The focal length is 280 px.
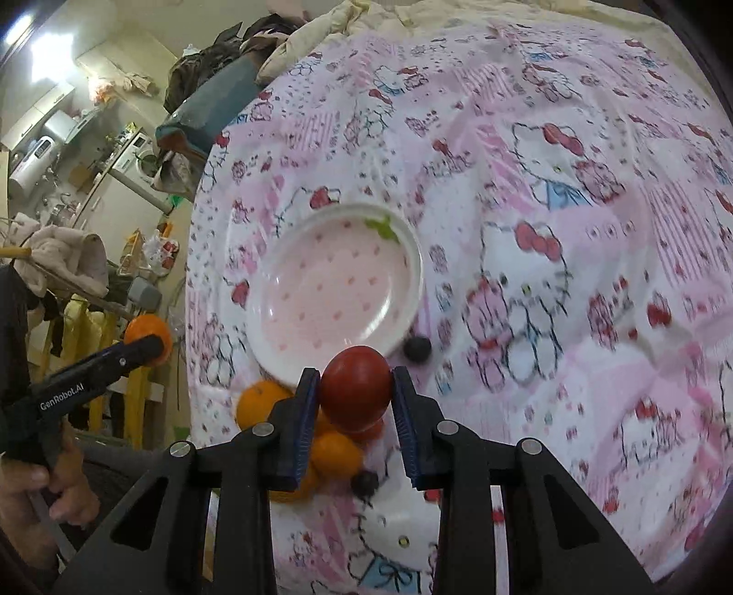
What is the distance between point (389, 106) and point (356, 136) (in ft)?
0.242

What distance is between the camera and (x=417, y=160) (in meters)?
0.299

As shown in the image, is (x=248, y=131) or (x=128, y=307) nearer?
(x=248, y=131)

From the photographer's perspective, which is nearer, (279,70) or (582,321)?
(582,321)

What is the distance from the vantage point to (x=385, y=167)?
1.004ft

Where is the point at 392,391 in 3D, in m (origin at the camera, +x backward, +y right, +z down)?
(-0.110, 0.015, 0.035)

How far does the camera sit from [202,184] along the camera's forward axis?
1.370 ft

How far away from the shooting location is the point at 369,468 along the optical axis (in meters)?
0.205

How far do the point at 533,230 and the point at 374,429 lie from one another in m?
0.212

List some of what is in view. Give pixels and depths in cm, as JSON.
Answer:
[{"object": "red tomato", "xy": [356, 391], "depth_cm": 10.6}]

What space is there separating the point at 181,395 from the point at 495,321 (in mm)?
1373

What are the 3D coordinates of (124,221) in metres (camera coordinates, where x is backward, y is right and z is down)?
(-1.743, -1.977, -0.713)

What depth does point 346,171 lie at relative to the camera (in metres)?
0.347

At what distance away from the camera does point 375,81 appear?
1.221 feet

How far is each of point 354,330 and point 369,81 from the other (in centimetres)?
41.0

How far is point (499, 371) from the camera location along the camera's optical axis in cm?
18.3

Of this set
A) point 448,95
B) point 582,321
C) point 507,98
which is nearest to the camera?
point 582,321

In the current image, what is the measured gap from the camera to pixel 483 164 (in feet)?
0.826
